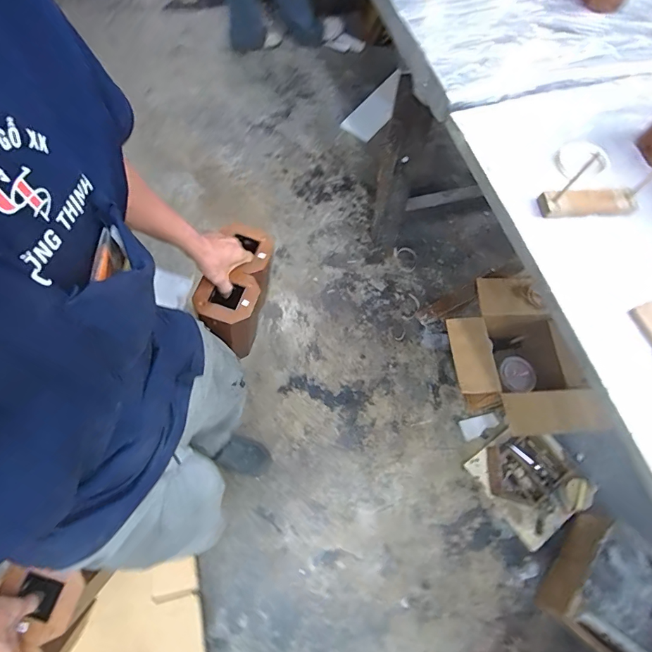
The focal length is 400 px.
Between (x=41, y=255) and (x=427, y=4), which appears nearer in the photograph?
(x=41, y=255)

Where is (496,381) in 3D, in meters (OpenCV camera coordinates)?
(0.481, 0.158, 1.135)

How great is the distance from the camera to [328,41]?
6.991 feet

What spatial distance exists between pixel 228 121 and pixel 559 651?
225.7 cm

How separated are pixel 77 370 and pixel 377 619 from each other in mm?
1188

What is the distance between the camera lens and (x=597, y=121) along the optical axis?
828mm

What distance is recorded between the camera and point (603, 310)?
86.3cm

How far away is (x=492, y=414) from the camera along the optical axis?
1.35m

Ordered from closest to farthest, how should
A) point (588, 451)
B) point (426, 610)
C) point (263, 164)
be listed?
point (426, 610) → point (588, 451) → point (263, 164)

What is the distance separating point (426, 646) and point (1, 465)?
4.095 ft

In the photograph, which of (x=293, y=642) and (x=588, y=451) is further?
(x=588, y=451)

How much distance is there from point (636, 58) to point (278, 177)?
120.5cm

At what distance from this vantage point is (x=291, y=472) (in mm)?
1231

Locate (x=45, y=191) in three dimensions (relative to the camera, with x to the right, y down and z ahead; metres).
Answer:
(-0.148, -0.071, 0.212)

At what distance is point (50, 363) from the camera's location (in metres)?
0.23

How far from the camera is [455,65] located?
855 millimetres

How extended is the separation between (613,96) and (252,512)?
53.93 inches

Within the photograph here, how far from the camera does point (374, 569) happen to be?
114.7 cm

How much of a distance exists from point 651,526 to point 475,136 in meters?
1.22

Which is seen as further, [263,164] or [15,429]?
[263,164]

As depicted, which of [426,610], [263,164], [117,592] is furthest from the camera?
[263,164]

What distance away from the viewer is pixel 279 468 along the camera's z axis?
1231 millimetres

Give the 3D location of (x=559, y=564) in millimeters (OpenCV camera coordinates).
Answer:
(670, 684, 1155)
